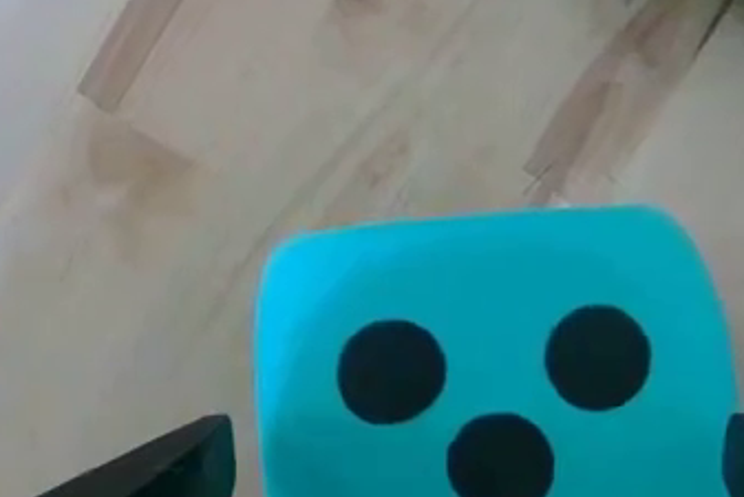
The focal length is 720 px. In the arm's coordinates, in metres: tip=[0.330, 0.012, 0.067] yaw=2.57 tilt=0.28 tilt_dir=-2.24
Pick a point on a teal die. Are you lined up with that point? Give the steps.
Teal die: at (497, 385)
Where the gripper would land: (484, 439)
Error right in the picture: about 0.002 m
Error up in the picture: about 0.008 m
Picture right, in the arm's axes = (cos(yaw), sin(yaw)) = (cos(2.57), sin(2.57)) = (-0.841, 0.541)
Picture up, in the arm's axes = (-sin(yaw), cos(yaw)) = (-0.541, -0.841)
Move = error right * picture right + error up * picture up = 0.002 * (-0.841, 0.541) + 0.008 * (-0.541, -0.841) = (-0.006, -0.006) m
Goal = tip + move = (0.330, 0.012) + (-0.006, -0.006) = (0.324, 0.006) m
Length of the move = sqrt((-0.006)^2 + (-0.006)^2) = 0.008 m
Lined up (within 0.02 m)? 0.008 < 0.02, so yes
